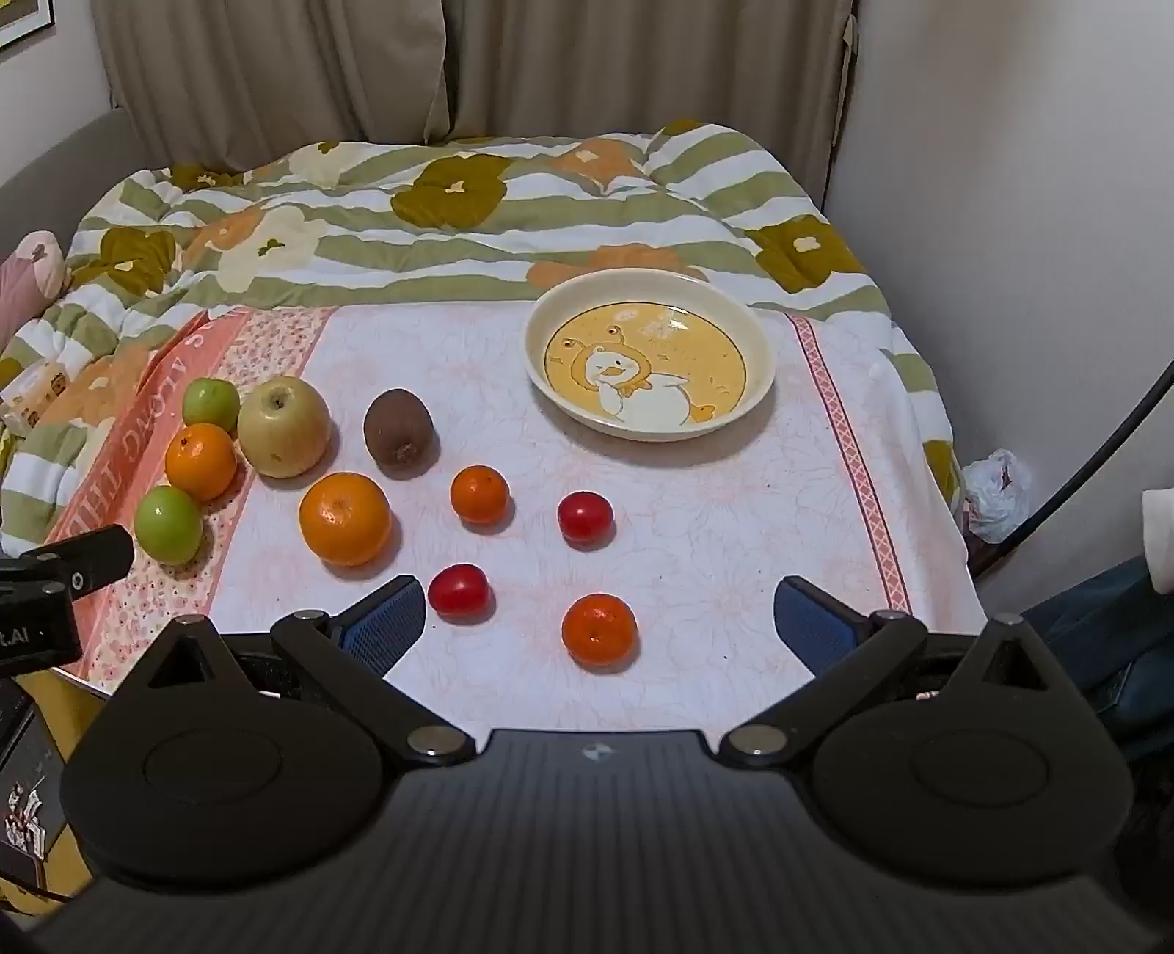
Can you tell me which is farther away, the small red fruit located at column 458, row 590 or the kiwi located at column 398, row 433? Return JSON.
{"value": "kiwi"}

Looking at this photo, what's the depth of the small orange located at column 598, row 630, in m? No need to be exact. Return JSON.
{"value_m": 0.27}

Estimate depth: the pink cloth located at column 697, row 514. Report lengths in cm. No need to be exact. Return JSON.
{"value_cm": 36}

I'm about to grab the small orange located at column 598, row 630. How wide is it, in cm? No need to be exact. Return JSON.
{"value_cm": 4}

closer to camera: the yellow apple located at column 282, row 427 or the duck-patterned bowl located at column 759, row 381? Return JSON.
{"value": "yellow apple"}

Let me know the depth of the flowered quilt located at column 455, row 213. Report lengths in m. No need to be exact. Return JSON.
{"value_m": 0.95}

